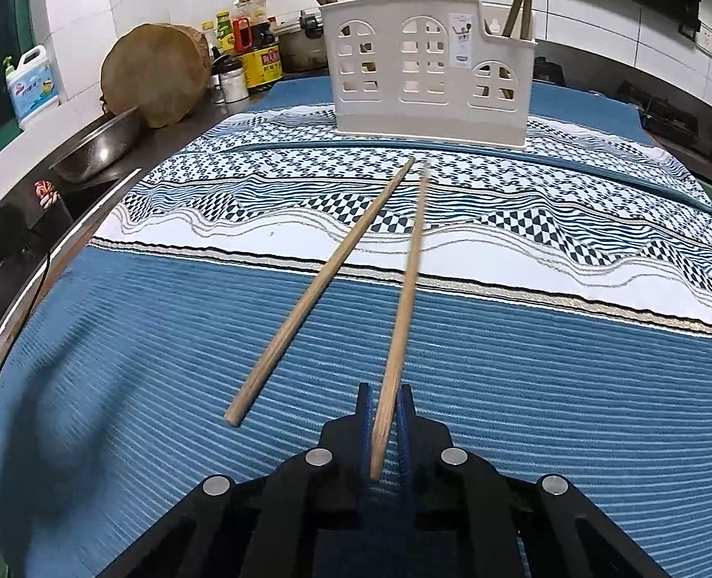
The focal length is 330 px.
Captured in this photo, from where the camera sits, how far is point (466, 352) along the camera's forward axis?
137 mm

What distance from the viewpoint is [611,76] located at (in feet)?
2.11

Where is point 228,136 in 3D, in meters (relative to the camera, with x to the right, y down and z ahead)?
(-0.165, -0.197, 0.369)

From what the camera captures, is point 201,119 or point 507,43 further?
point 201,119

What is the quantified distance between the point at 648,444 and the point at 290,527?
146mm

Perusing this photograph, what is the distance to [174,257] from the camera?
219 mm

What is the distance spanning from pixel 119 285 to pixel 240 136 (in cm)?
23.1

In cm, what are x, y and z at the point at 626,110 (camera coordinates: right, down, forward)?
(43.9, -31.4, 34.9)

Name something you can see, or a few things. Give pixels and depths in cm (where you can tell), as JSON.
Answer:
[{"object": "blue patterned cloth", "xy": [595, 376], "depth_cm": 11.6}, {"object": "white utensil holder", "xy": [429, 65], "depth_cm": 23.2}, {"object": "stove", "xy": [671, 114]}]

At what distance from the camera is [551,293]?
152 millimetres

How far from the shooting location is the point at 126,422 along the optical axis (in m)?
0.13

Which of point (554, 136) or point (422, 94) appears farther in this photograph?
point (554, 136)

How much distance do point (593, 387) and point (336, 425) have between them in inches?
4.43

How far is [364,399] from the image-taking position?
11.1 cm

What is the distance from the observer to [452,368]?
0.13 metres

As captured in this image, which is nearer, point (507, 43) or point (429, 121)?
point (507, 43)

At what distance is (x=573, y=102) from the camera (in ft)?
1.22

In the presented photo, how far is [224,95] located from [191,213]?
2.042 feet
